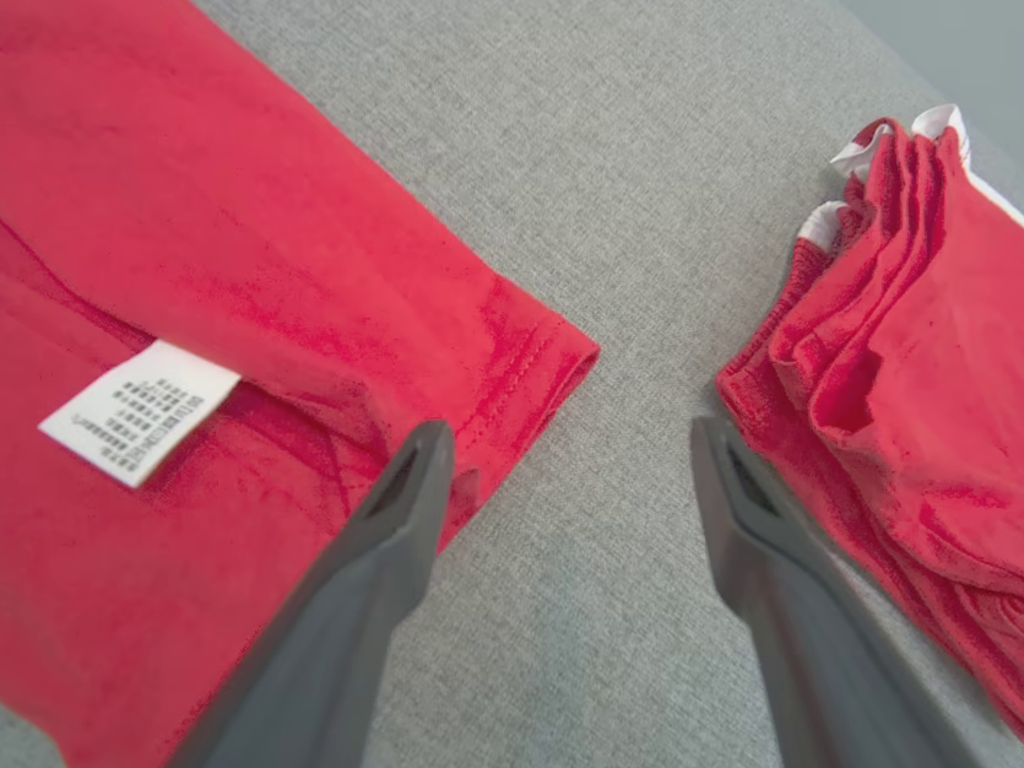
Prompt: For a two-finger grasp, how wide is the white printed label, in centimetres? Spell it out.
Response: Three centimetres

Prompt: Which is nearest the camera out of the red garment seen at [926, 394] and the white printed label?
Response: The white printed label

